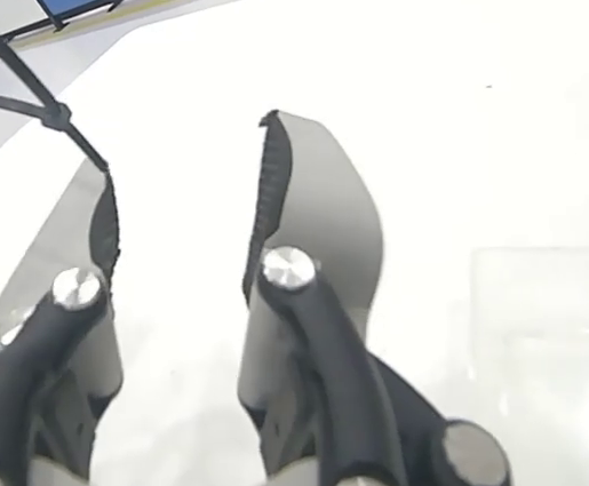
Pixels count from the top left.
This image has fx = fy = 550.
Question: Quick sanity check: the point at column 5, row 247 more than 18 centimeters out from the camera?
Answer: yes

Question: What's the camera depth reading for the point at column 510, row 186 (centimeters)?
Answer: 27.0 centimeters

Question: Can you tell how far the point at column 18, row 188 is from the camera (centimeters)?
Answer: 47.8 centimeters

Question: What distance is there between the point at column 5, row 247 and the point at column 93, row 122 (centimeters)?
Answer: 16.2 centimeters

